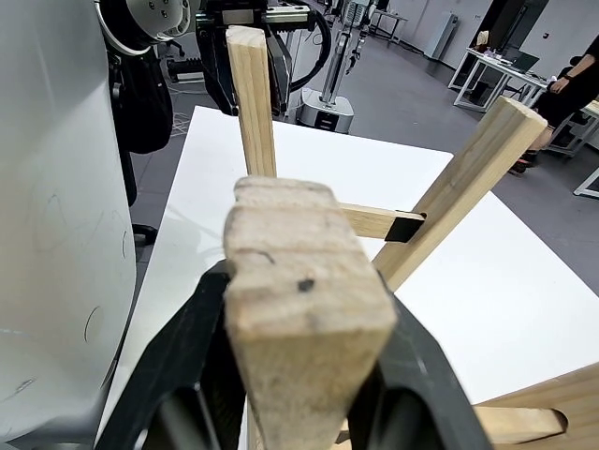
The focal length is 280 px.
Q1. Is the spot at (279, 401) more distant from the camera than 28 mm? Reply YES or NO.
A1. YES

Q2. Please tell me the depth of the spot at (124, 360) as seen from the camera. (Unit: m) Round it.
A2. 0.24 m

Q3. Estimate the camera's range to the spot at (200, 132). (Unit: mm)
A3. 564 mm

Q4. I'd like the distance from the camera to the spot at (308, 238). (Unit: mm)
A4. 63 mm

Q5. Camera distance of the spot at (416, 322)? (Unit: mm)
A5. 67 mm

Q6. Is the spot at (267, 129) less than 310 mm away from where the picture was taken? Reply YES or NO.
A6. YES

